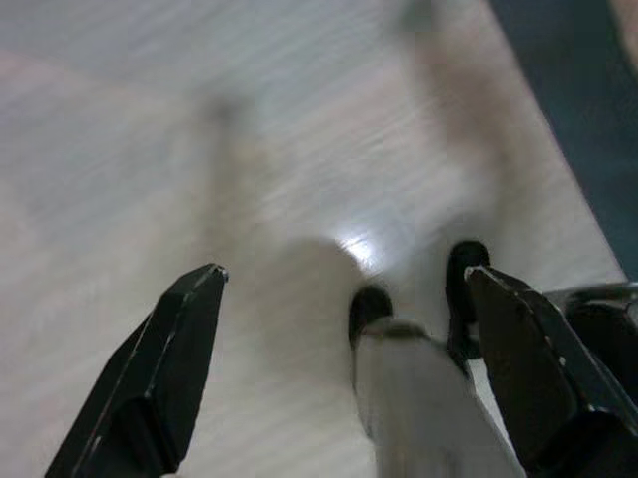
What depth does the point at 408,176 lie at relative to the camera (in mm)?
631

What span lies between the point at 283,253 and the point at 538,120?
46.3 centimetres

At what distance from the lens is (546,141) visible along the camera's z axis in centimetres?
64.9

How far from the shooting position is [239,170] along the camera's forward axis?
63.0 cm

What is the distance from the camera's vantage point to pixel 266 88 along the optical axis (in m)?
0.637

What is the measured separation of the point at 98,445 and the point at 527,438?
0.077 meters

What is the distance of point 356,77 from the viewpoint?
637 millimetres

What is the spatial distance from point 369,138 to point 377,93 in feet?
0.248

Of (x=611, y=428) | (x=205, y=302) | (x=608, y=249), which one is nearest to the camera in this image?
(x=611, y=428)

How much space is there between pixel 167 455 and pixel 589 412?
7.3cm

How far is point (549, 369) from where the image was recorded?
7.3 centimetres

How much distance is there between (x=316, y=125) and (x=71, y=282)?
1.520 ft

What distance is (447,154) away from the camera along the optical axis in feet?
2.082

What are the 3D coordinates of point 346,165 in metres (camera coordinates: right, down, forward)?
(0.039, -0.111, 0.629)

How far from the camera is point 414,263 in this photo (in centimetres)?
62.5

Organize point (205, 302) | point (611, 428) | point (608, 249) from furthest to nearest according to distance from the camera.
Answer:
point (608, 249)
point (205, 302)
point (611, 428)

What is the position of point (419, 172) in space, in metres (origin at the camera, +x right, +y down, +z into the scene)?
(0.153, -0.101, 0.631)

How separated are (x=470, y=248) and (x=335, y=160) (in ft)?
0.804

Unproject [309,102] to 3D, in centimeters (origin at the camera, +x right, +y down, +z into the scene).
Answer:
(-1.8, -21.2, 63.2)

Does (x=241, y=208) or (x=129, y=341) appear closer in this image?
(x=129, y=341)

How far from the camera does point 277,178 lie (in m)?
0.628

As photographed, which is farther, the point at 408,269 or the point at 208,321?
the point at 408,269
